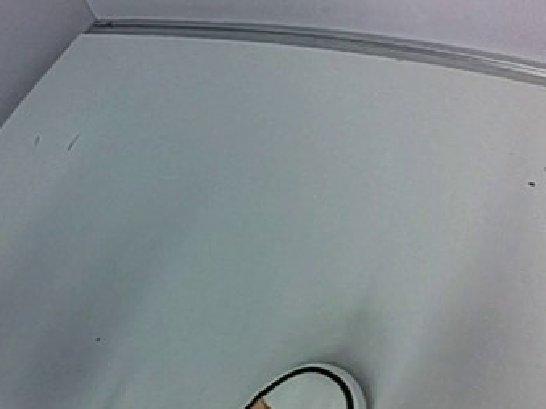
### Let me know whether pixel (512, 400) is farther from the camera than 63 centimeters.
no

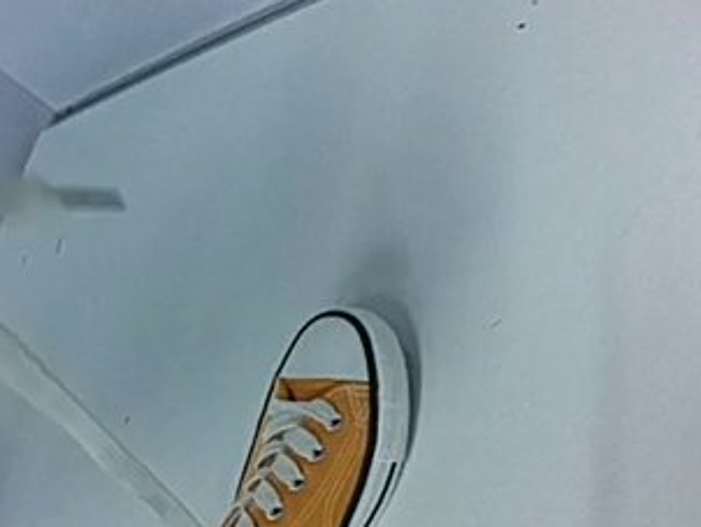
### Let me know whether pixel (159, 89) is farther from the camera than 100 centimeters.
no

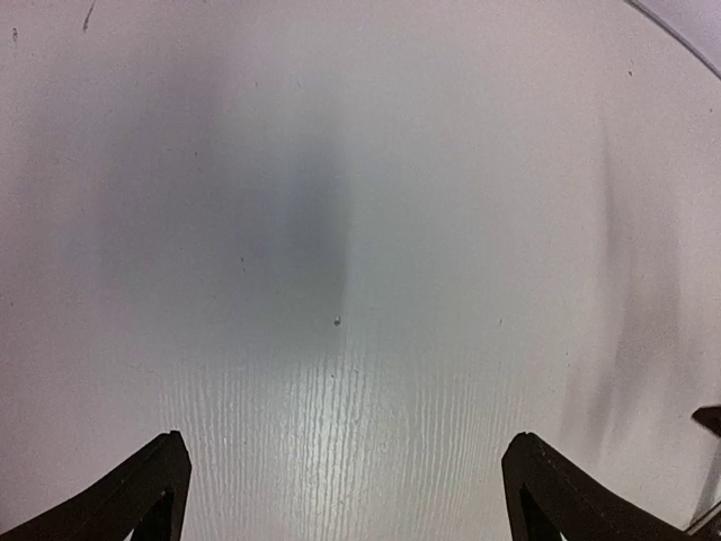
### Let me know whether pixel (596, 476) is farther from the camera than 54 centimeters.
no

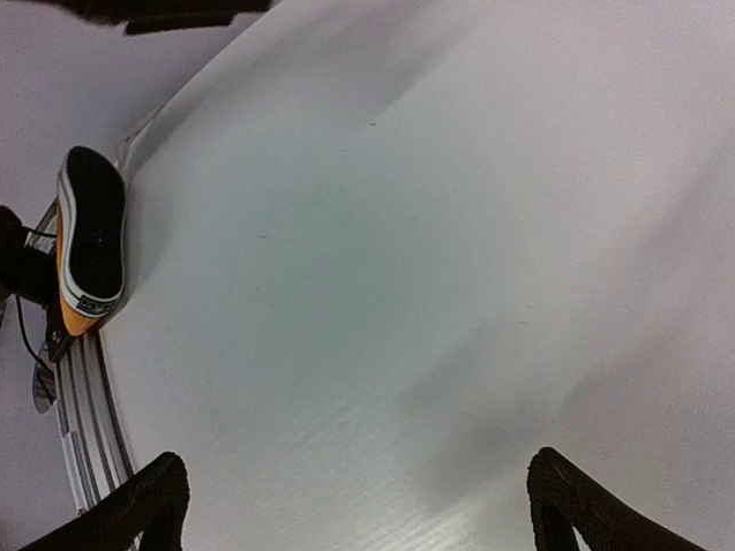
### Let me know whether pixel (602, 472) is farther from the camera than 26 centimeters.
no

